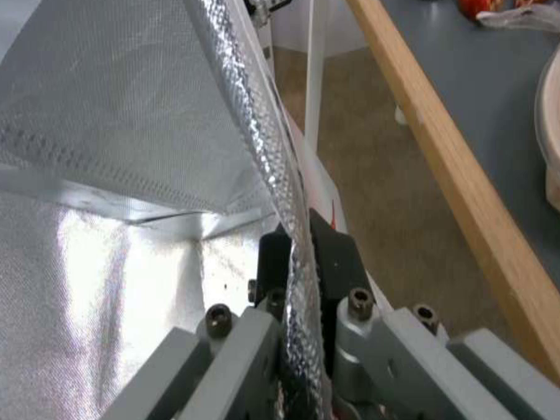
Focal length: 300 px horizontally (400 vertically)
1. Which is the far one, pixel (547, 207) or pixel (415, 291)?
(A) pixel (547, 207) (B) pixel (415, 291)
(B) pixel (415, 291)
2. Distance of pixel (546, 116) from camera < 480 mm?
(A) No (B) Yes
(B) Yes
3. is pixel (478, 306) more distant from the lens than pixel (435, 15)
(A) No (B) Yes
(B) Yes
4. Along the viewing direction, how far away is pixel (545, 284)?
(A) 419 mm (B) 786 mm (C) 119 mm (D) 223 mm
(D) 223 mm
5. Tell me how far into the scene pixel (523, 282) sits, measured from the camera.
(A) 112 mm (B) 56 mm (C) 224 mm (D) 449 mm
(C) 224 mm
